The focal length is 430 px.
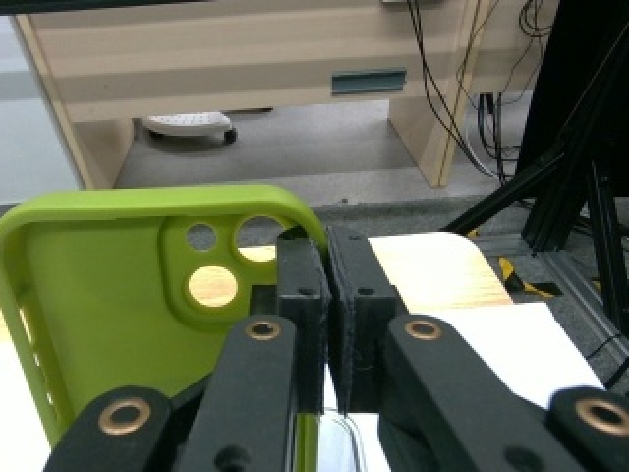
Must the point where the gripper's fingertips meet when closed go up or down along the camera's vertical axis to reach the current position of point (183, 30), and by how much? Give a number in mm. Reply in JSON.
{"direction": "up", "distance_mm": 550}

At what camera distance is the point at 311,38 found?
3.783 feet

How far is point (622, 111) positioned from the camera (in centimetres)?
98.4

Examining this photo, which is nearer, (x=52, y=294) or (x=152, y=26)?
(x=52, y=294)

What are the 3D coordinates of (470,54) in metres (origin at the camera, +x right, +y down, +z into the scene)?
(0.436, -0.511, 1.230)

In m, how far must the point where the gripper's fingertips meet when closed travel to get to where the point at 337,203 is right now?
1.36

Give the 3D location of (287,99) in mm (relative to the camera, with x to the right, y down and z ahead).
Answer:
(-81, -404, 1258)

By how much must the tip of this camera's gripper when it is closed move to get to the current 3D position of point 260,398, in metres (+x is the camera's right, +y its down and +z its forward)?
(-0.007, 0.015, -0.058)

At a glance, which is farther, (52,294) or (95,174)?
(95,174)

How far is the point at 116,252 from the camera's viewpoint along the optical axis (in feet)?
0.29

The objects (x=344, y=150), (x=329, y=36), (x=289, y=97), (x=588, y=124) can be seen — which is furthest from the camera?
(x=344, y=150)

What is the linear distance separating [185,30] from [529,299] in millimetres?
1125

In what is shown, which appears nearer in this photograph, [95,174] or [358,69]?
[358,69]

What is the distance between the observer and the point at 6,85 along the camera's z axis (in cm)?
109.8

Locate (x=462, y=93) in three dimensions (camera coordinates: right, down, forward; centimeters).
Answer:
(44.0, -42.6, 130.8)

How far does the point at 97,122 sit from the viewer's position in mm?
1432

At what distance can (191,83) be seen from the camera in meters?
1.20

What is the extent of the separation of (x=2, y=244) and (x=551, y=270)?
1311 millimetres

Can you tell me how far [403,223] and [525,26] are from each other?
634mm

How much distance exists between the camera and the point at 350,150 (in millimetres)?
1741

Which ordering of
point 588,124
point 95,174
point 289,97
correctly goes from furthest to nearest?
point 95,174, point 289,97, point 588,124

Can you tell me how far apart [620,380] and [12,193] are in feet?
5.68

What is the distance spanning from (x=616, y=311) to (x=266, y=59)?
3.514ft

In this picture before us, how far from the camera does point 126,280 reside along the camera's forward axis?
95 mm

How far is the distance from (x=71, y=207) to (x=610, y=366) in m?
1.17

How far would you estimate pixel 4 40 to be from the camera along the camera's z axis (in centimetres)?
103.1

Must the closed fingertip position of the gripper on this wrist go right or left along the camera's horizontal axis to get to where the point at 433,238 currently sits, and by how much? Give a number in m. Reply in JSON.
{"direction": "right", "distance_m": 0.096}
